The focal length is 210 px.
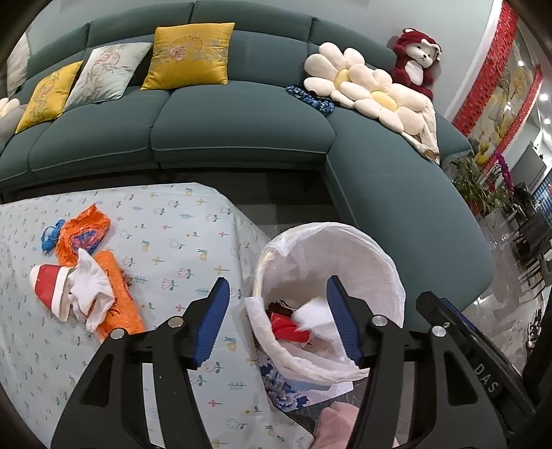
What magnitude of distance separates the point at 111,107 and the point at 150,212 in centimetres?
70.7

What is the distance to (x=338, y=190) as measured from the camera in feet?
2.38

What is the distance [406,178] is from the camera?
652mm

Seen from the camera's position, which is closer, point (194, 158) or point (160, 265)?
point (160, 265)

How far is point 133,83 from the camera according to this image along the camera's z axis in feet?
2.40

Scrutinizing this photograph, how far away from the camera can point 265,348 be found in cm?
22.4

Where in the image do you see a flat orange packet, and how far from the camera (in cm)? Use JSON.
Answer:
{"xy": [121, 301], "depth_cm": 20.7}

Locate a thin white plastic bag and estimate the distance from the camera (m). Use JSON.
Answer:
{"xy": [362, 249], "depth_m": 0.363}

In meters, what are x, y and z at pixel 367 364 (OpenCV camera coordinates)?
(0.036, 0.055, 0.064)

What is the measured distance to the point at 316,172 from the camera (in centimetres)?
115.2

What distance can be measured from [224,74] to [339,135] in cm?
60.3

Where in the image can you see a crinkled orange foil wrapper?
(86,235)

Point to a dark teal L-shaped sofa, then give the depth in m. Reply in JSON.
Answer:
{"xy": [242, 128], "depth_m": 0.678}

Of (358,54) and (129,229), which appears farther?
(358,54)

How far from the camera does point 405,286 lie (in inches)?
17.68

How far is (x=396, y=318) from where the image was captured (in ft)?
0.90

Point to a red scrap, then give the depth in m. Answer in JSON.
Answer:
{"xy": [286, 326], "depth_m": 0.370}

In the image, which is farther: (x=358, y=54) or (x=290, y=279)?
(x=358, y=54)

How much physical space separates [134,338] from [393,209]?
25.12 inches

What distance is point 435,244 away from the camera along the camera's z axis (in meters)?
0.51

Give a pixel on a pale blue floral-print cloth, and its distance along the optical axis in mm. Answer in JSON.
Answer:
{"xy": [179, 228], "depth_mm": 321}

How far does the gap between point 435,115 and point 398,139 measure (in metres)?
0.55

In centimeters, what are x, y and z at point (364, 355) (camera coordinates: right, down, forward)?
(3.3, 4.9, 6.4)
